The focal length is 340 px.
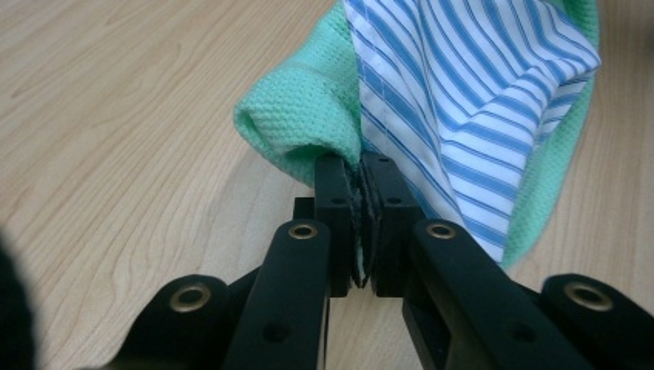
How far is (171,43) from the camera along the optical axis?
222mm

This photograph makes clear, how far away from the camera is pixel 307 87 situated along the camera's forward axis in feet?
0.331

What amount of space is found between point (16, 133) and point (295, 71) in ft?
0.613

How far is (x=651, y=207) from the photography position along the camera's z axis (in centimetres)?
15.7

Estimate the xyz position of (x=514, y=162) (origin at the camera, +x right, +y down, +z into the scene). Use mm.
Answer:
(67, -8, 118)

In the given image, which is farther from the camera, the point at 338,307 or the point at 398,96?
the point at 338,307

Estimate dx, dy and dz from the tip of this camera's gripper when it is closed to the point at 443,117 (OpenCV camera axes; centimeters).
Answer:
(3.6, -2.8, 1.9)

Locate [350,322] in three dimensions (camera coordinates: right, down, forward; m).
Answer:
(0.010, 0.056, 0.136)

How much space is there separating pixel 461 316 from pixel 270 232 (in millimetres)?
114

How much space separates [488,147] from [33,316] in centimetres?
19.7

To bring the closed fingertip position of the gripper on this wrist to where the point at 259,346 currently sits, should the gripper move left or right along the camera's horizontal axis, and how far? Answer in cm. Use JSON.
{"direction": "left", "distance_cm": 2.0}

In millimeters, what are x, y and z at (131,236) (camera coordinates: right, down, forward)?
(-92, 24, 157)

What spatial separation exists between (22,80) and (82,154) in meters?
0.082

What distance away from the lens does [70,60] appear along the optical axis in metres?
0.217

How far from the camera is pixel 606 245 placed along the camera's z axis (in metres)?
0.148

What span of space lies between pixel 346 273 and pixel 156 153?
142 millimetres

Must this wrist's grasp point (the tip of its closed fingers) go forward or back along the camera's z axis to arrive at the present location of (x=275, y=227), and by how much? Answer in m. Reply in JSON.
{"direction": "forward", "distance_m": 0.045}

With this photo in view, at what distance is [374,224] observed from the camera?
0.082 m

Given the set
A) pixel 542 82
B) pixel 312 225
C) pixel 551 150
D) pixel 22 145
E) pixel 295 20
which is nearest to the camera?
pixel 312 225

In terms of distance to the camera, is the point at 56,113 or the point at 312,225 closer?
the point at 312,225

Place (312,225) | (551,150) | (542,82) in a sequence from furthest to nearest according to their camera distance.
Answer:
(551,150), (542,82), (312,225)

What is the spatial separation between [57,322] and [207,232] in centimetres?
6.9

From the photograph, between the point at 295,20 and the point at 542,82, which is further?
the point at 295,20

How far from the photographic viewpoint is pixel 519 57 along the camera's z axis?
0.141m

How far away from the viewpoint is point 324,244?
69 mm

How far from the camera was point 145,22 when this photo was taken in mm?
234

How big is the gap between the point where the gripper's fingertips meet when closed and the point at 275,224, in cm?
6.0
